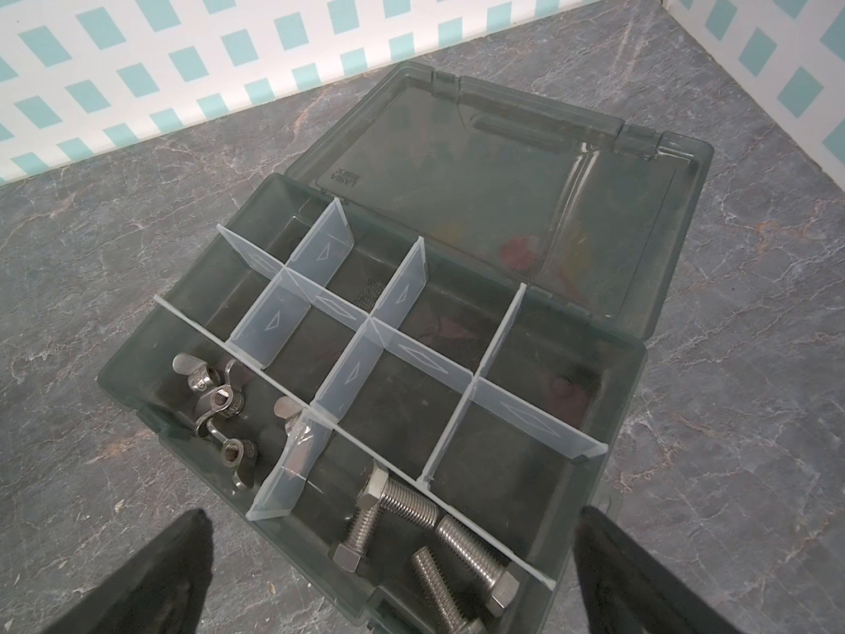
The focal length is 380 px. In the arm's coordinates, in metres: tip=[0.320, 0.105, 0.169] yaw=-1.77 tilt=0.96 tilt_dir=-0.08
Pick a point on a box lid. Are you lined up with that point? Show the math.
Box lid: pixel (504, 174)
Going straight down, the gripper lands at: (430, 533)
Error right in the picture ≈ 0.081 m
Error up in the picture ≈ 0.264 m
Picture right, in the arm's axes = (cos(yaw), sin(yaw)) = (cos(-1.77), sin(-1.77)) = (-0.198, -0.980)
Picture up, in the arm's axes = (-sin(yaw), cos(yaw)) = (0.980, -0.198)
Move = error right × picture right + error up × picture up = 0.081 × (-0.198, -0.980) + 0.264 × (0.980, -0.198) = (0.243, -0.132) m
Goal = tip + move = (0.320, 0.105) + (0.243, -0.132) = (0.563, -0.027) m
Length of the move = √(0.243² + (-0.132)²) = 0.277 m
Lined up (within 0.02 m)? 0.277 ≥ 0.02, so no
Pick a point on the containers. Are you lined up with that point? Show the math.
Containers: pixel (120, 377)
Going straight down, the gripper lands at: (430, 533)
Error right in the picture ≈ -0.210 m
Error up in the picture ≈ 0.093 m
Picture right, in the arm's axes = (cos(yaw), sin(yaw)) = (cos(-1.77), sin(-1.77)) = (-0.198, -0.980)
Picture up, in the arm's axes = (-sin(yaw), cos(yaw)) = (0.980, -0.198)
Move = error right × picture right + error up × picture up = -0.210 × (-0.198, -0.980) + 0.093 × (0.980, -0.198) = (0.133, 0.187) m
Goal = tip + move = (0.320, 0.105) + (0.133, 0.187) = (0.453, 0.292) m
Length of the move = √(0.133² + 0.187²) = 0.229 m
Lined up (within 0.02 m)? 0.229 ≥ 0.02, so no
